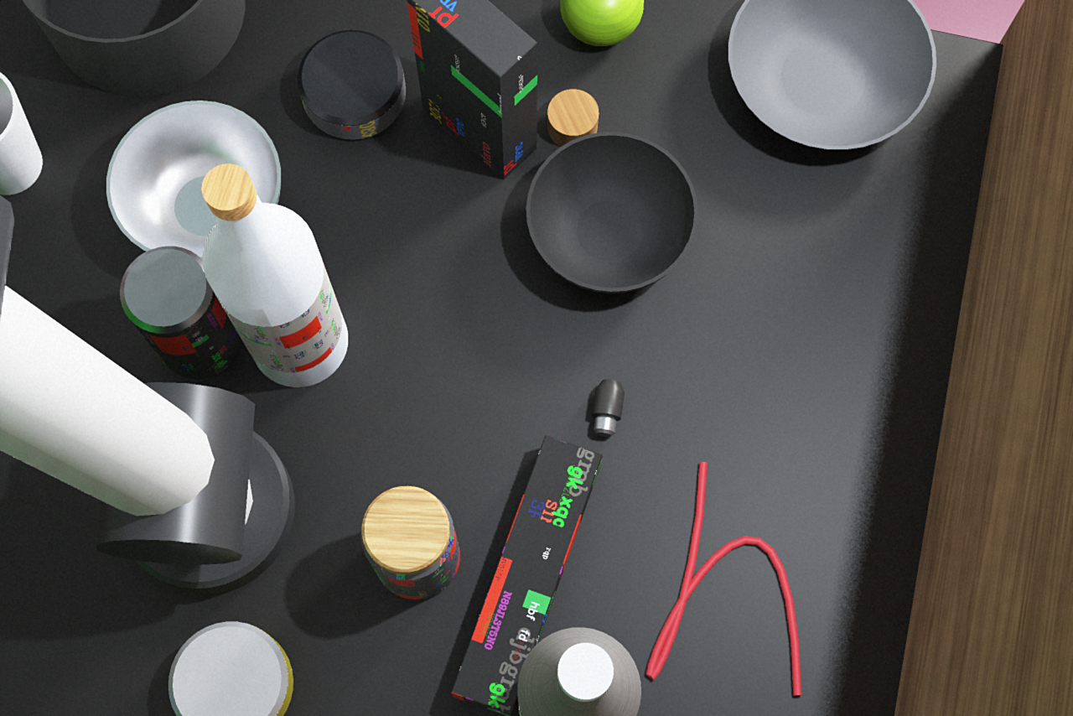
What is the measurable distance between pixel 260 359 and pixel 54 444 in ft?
1.029

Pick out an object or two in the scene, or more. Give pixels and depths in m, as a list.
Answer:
- jar (411,542): 1.044 m
- cylinder (572,116): 1.237 m

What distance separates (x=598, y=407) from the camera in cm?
117.3

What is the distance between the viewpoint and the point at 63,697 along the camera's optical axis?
3.701 feet

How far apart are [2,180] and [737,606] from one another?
0.656 m

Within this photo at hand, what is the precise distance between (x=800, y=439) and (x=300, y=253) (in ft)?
1.371

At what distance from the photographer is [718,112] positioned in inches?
49.89

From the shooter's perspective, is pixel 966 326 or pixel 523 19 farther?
pixel 523 19

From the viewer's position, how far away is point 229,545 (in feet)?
3.354

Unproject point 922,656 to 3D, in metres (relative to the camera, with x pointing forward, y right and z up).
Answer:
(1.079, 0.269, -0.208)

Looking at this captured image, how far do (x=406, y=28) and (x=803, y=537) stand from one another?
52.8cm

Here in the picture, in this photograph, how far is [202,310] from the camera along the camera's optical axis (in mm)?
1090

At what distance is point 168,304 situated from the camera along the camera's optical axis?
108.8 cm

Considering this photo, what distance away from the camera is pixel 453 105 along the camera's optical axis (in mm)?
1204

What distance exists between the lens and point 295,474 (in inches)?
46.35

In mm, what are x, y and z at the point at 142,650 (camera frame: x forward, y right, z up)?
(1138, -290, -215)

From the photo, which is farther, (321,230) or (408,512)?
(321,230)

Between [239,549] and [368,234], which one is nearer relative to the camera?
[239,549]
